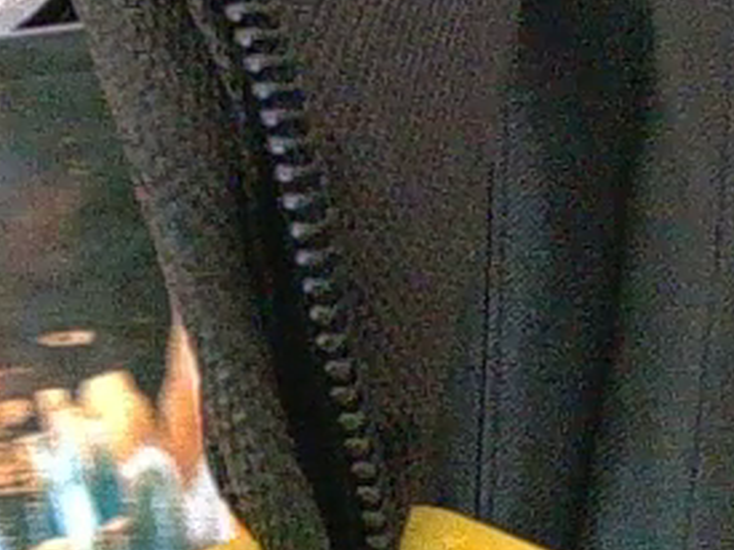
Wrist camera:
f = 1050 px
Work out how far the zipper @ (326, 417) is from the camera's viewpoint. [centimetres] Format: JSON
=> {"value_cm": 7.2}
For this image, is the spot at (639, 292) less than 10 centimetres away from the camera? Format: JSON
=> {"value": false}
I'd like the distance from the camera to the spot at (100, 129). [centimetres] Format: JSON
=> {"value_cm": 20.2}
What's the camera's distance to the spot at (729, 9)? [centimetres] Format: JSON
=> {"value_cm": 25.3}
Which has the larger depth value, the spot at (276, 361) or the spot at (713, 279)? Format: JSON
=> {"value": "spot at (713, 279)"}
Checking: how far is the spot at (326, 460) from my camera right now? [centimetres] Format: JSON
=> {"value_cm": 7.3}
